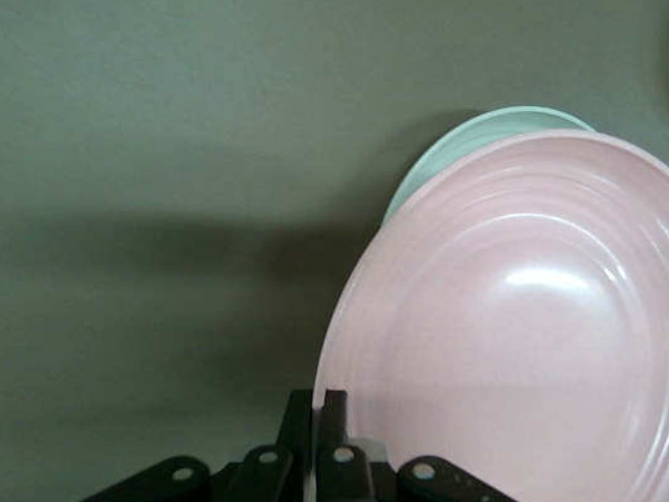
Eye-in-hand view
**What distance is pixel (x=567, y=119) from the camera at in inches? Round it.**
12 in

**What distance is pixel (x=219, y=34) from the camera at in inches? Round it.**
10 in

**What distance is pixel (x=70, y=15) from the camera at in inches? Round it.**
9 in

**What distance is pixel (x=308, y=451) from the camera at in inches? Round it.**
6 in

